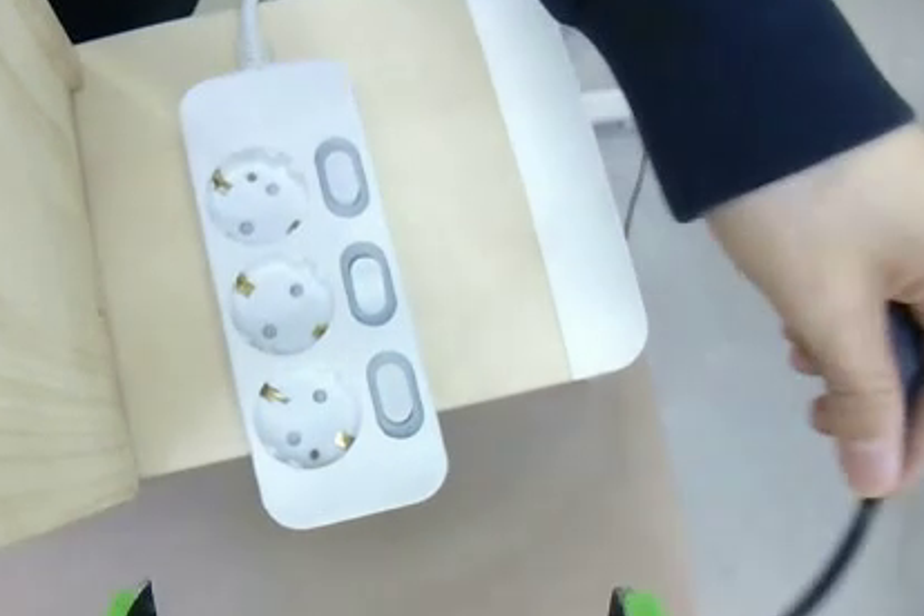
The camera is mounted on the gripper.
Report the longest visible dimension of the white multi-socket power strip.
A) 7 inches B) 15 inches

A

Tell me how wide the white multi-socket power strip is. Round it.

3 inches.

